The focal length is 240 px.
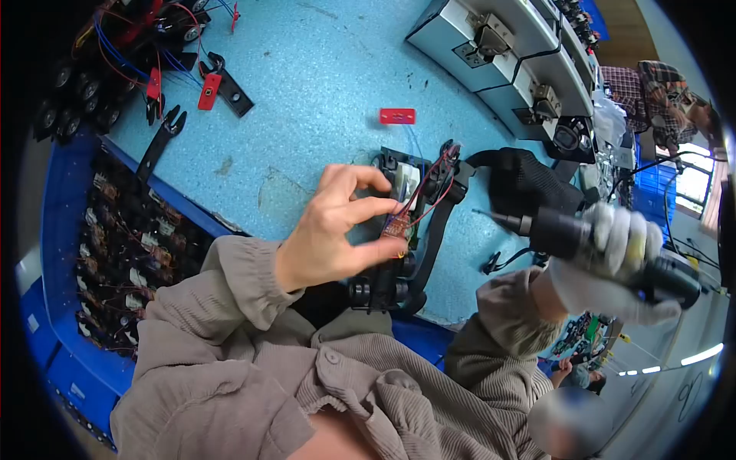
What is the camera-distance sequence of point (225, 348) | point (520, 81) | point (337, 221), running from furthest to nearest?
point (225, 348) → point (520, 81) → point (337, 221)

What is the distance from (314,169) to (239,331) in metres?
0.229

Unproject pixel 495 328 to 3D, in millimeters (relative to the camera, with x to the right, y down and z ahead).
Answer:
(133, 106, 225)

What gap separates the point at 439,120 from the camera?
279mm

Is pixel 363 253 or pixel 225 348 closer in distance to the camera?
pixel 363 253

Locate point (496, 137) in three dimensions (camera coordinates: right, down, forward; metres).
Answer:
(0.192, -0.154, 0.319)

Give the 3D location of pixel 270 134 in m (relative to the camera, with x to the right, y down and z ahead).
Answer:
(-0.110, -0.103, 0.212)

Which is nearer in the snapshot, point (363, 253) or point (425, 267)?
point (363, 253)

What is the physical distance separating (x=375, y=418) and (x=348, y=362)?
104 millimetres

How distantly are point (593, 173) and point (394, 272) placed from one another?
63.3 cm

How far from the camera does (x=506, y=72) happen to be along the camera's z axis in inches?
7.97

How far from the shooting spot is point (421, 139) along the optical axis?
27.8 centimetres

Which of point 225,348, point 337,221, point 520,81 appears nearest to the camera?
point 337,221

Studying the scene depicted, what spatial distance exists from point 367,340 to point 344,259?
178 millimetres

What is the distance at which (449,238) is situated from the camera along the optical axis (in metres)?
0.335

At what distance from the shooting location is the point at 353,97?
0.232 meters

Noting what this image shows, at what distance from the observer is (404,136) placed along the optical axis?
268 millimetres

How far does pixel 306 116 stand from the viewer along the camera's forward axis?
0.221 metres

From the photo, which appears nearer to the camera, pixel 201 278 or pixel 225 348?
pixel 201 278

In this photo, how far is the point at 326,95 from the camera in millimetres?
221

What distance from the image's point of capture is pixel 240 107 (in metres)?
0.186

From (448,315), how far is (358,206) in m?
0.288

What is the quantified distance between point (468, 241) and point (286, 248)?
0.888 ft
